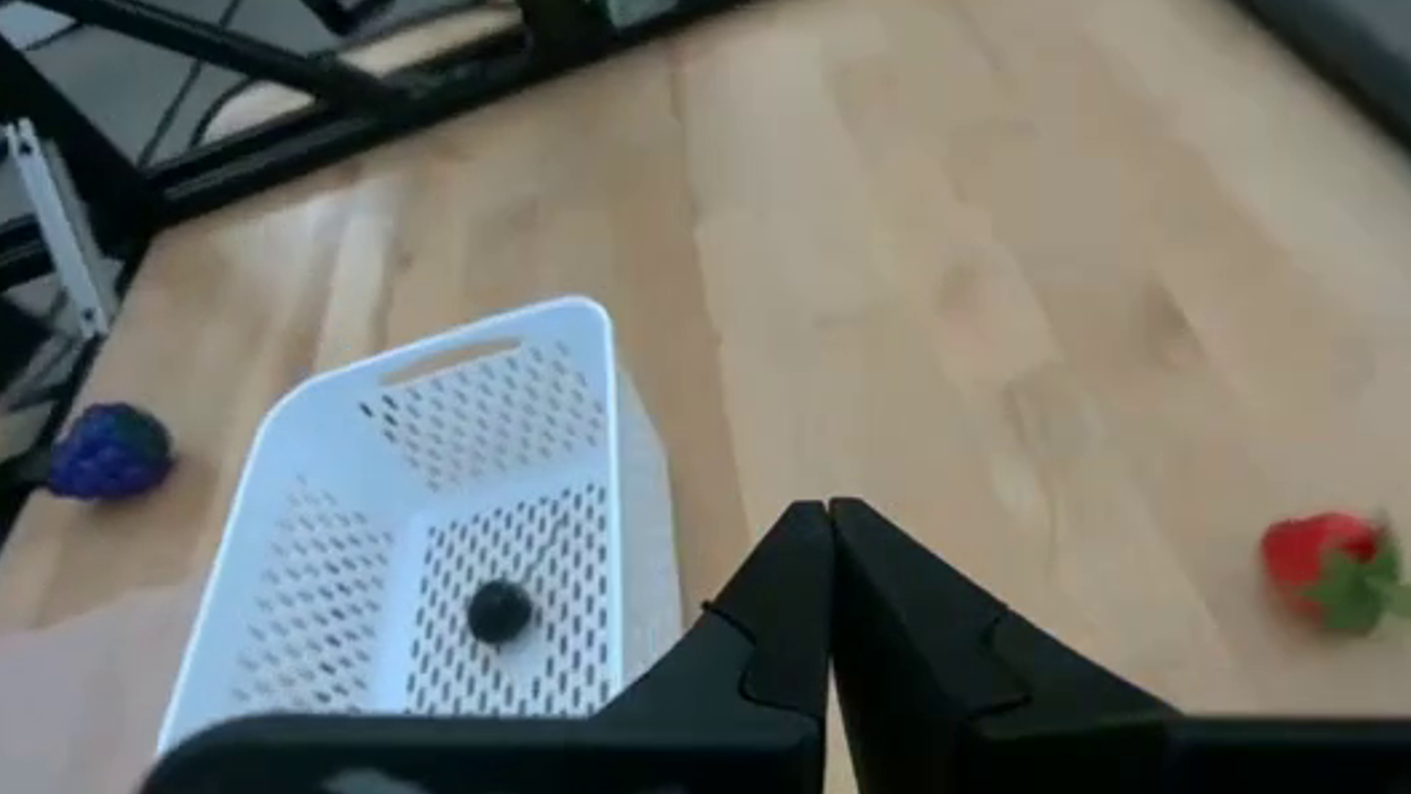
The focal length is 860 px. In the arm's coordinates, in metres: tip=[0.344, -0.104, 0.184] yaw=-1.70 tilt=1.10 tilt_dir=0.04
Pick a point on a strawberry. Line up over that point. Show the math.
Strawberry: at (1326, 565)
Going straight down, the gripper lands: below the picture
Offset right in the picture ≈ 0.119 m
Offset up in the picture ≈ 0.073 m
Picture right, in the arm's axes = (cos(yaw), sin(yaw)) = (cos(-1.70), sin(-1.70)) = (-0.129, -0.992)
Picture up, in the arm's axes = (-sin(yaw), cos(yaw)) = (0.992, -0.129)
Move = offset right × picture right + offset up × picture up = 0.119 × (-0.129, -0.992) + 0.073 × (0.992, -0.129) = (0.057, -0.127) m
New position = tip + move = (0.344, -0.104) + (0.057, -0.127) = (0.401, -0.231) m
Distance to move = √(0.057² + (-0.127)²) = 0.139 m
Lined up already (within 0.02 m)? 0.139 ≥ 0.02, so no
